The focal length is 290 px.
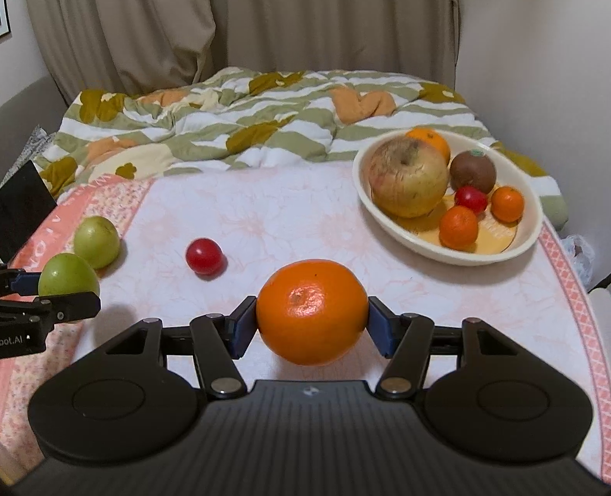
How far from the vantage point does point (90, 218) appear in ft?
0.768

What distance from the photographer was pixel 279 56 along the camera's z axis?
1169 mm

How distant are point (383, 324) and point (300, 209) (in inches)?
7.54

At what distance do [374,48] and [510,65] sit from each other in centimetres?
68.3

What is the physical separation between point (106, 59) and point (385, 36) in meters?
1.402

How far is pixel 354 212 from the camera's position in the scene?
272 mm

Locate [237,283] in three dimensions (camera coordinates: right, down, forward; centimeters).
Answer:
(-5.6, 2.9, 23.2)

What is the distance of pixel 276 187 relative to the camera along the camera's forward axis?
307mm

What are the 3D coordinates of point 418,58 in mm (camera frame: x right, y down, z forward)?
(554, -923, 1117)

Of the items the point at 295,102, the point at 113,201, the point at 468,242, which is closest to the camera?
the point at 468,242

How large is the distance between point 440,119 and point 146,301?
0.848m

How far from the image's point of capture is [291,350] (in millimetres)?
115

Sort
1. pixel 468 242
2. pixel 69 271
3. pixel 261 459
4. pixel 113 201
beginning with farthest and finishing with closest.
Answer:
1. pixel 113 201
2. pixel 468 242
3. pixel 69 271
4. pixel 261 459

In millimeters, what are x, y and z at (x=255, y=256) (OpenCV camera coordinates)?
(-43, 7, 249)

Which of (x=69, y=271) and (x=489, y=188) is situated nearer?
(x=69, y=271)

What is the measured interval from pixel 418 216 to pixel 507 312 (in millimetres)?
121

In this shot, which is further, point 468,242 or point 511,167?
point 511,167

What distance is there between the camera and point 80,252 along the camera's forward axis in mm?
226

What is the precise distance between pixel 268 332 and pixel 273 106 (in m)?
0.864

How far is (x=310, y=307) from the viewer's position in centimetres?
11.4

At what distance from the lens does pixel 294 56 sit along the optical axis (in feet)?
3.806

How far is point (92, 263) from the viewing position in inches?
9.18

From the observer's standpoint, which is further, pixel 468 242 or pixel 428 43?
pixel 428 43
